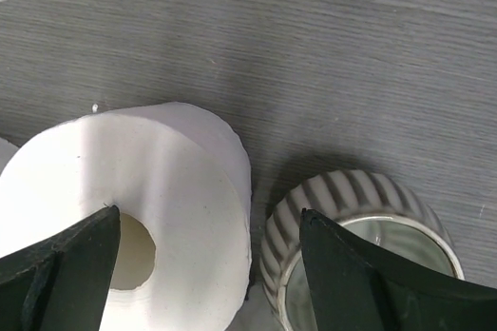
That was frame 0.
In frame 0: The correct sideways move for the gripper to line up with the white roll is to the left.
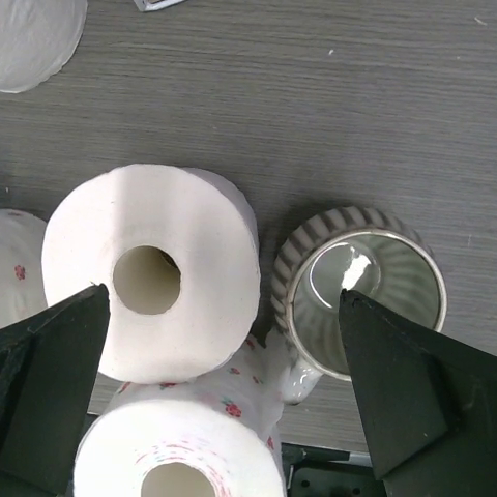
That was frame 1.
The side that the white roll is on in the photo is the left.
